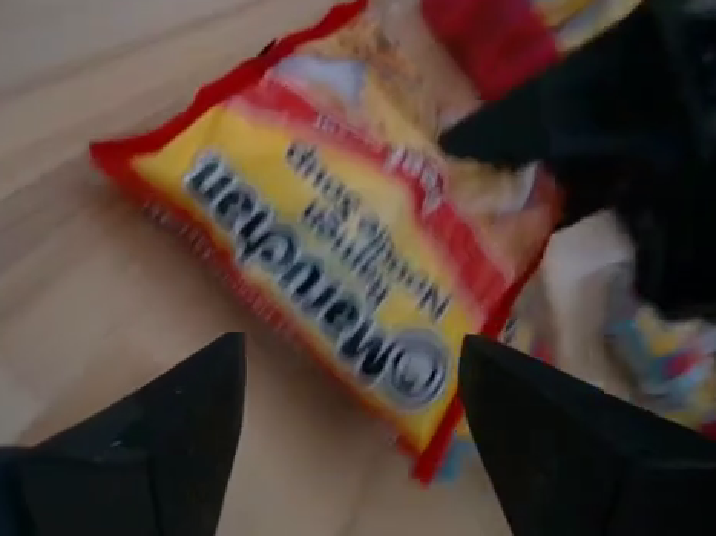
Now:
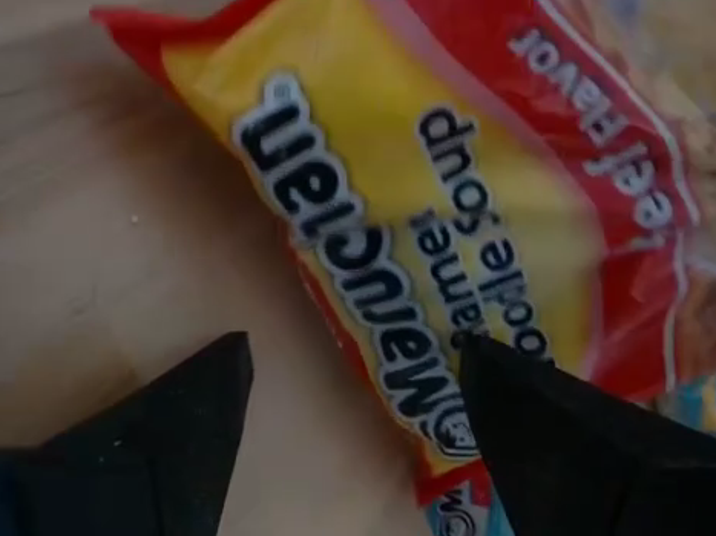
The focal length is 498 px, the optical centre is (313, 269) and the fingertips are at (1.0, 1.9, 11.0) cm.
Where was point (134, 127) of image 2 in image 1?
[114, 216]
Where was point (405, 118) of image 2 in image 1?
[276, 155]
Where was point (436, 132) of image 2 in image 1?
[295, 159]
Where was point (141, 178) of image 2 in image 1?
[126, 245]
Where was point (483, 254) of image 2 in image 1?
[359, 229]
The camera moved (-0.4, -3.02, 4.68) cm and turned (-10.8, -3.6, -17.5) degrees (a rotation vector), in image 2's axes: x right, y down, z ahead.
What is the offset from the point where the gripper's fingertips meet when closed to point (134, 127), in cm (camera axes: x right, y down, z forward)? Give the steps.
In image 1: (114, 216)
Lens distortion: small
Without the rotation = (114, 216) rotated by (10.8, 3.6, 17.5) degrees = (180, 66)
Shift in y = 66 - 127 = -61 px
Pixels from centre = 66 - 269 = -203 px
Depth = (focal length · move down - pixels from centre · move ahead) / shift = (498 · (-3.02) - (-203) · 4.68) / (-61) = (-1503.96 - (-950.04)) / (-61) = -553.92 / (-61) = 9.1 cm
Right of the camera = (x - centre x) · depth / focal length = (134 - 313) · 9.1 / 498 = -3.3 cm
Down from the camera = (y - centre y) · depth / focal length = (127 - 269) · 9.1 / 498 = -2.6 cm
From the fingertips = (right, down, depth) - fingertips = (-3.3, -2.6, 9.1) - (1.0, 1.9, 11.0) = (-4.3, -4.5, -1.9) cm
Between the fingers? no
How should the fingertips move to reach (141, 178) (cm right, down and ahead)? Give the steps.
In image 1: (126, 245)
Lens distortion: small
Without the rotation = (126, 245) rotated by (10.8, 3.6, 17.5) degrees = (185, 100)
Shift in y = 100 - 178 = -78 px
Pixels from centre = 100 - 269 = -169 px
Depth = (focal length · move down - pixels from centre · move ahead) / shift = (498 · (-3.02) - (-169) · 4.68) / (-78) = (-1503.96 - (-790.92)) / (-78) = -713.04 / (-78) = 9.1 cm
Right of the camera = (x - centre x) · depth / focal length = (141 - 313) · 9.1 / 498 = -3.1 cm
Down from the camera = (y - centre y) · depth / focal length = (178 - 269) · 9.1 / 498 = -1.7 cm
From the fingertips = (right, down, depth) - fingertips = (-3.1, -1.7, 9.1) - (1.0, 1.9, 11.0) = (-4.1, -3.6, -1.9) cm
Between the fingers? no
